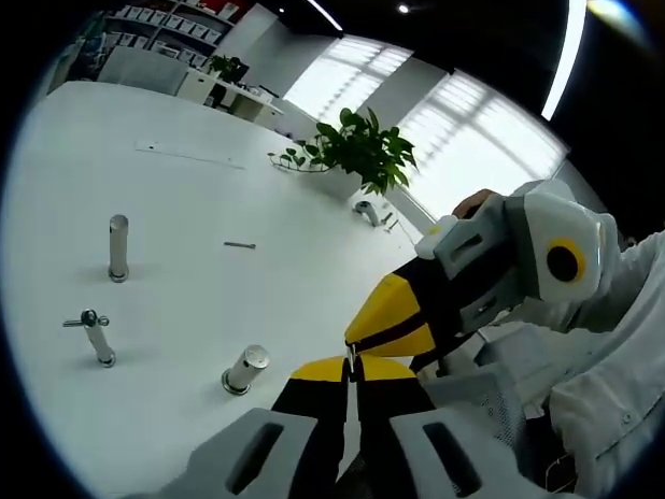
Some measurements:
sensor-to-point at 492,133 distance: 1.8 m.
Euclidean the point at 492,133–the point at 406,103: 1.1 m.
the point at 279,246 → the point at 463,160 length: 2.5 m.
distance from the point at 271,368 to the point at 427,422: 0.2 m.
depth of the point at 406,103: 2.3 m.
